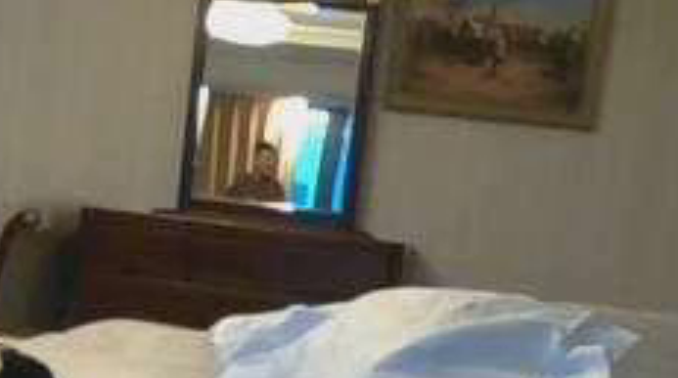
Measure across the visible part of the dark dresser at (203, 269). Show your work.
True size ~ 112.4 cm
Opposite edges: (79, 263), (399, 279)
Size in pixels = sqrt((399 - 79)**2 + (279 - 263)**2) = 320 px
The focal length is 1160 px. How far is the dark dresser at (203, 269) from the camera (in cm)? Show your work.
Distance = focal length * true size / size in pixels = 1160 * 112.4 / 320 = 407.4 cm
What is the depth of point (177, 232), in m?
4.034
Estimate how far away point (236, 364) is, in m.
1.116
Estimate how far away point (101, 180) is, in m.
4.545
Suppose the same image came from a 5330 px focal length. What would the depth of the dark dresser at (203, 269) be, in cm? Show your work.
Distance = focal length * true size / size in pixels = 5330 * 112.4 / 320 = 1872.2 cm
